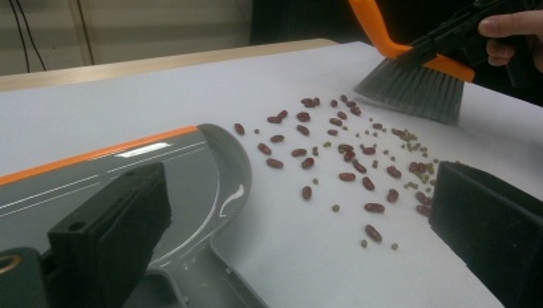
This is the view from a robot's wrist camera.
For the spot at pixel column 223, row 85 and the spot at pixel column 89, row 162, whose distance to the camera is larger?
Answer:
the spot at pixel column 223, row 85
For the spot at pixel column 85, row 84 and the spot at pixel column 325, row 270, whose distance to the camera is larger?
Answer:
the spot at pixel column 85, row 84
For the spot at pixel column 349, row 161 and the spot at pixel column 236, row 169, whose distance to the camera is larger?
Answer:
the spot at pixel column 349, row 161
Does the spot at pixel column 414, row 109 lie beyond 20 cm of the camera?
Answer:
yes
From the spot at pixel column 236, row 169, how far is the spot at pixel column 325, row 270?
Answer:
approximately 10.2 cm
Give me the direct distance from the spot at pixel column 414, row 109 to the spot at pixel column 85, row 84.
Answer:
approximately 41.9 cm
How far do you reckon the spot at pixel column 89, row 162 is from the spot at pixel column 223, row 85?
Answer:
approximately 20.4 cm
